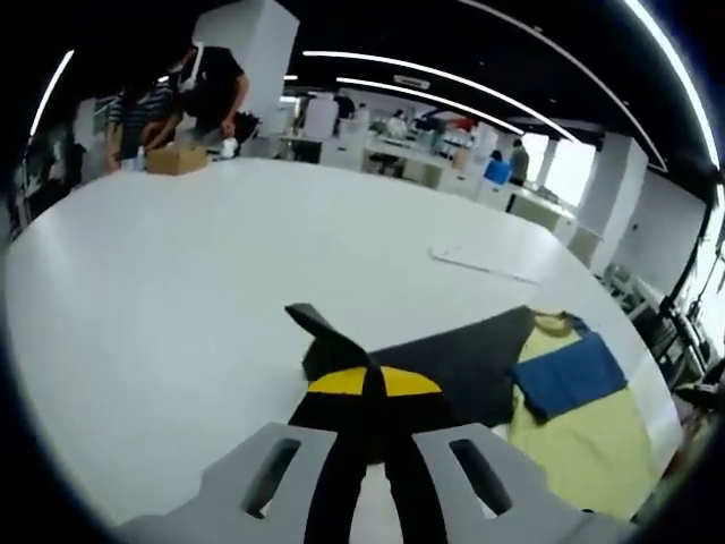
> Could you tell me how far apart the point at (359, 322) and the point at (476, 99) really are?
6.27 metres
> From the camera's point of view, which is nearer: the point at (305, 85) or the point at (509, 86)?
the point at (509, 86)
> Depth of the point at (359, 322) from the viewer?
0.29 metres
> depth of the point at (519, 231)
0.78 metres
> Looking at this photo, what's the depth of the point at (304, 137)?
2.04 metres
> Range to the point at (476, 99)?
4.31 metres
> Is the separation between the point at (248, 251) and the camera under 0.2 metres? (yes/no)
no
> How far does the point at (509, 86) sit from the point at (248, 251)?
5.32 metres
